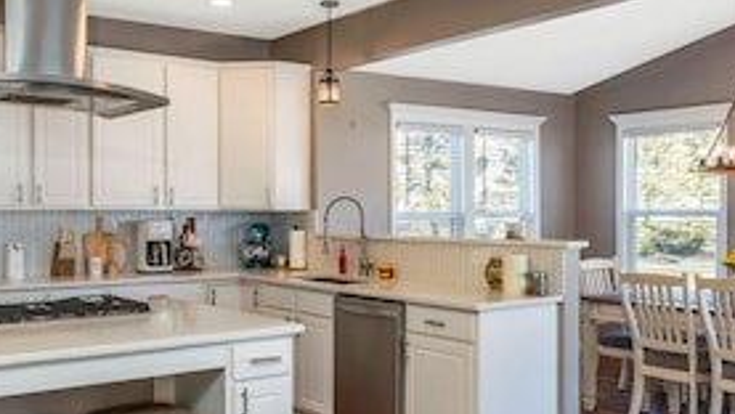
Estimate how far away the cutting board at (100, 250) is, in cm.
533.2
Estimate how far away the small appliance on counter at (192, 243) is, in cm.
567.6
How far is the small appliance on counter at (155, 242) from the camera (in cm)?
550.8
